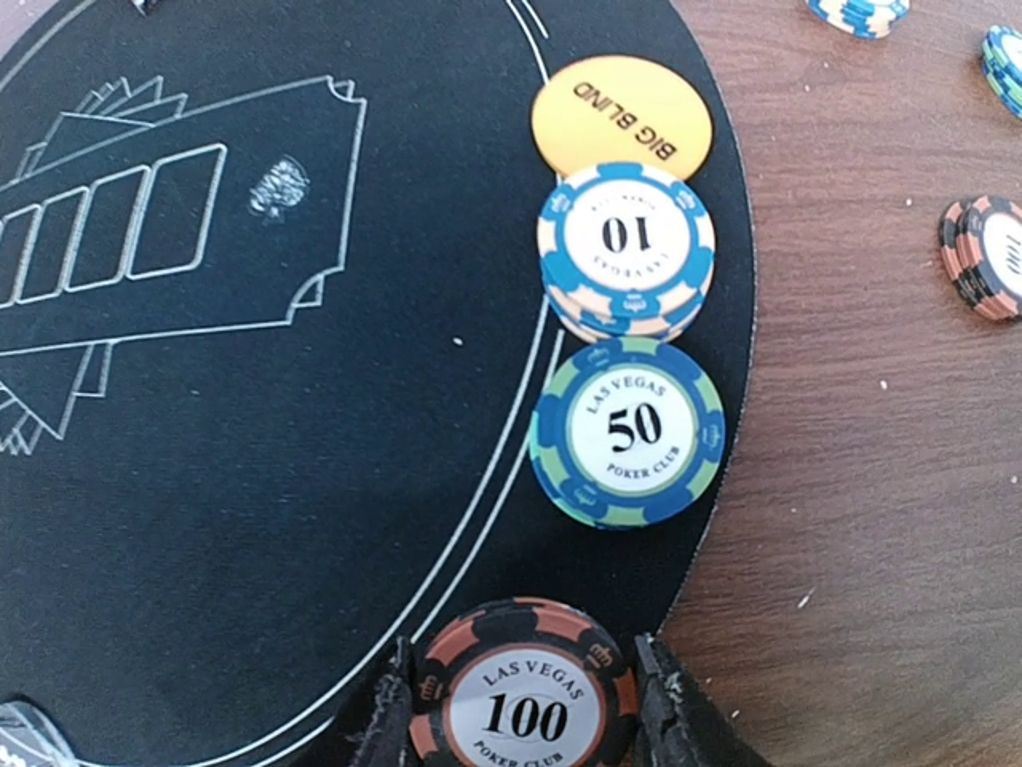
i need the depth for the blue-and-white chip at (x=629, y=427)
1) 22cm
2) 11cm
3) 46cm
2

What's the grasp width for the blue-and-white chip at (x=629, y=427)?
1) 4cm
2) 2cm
1

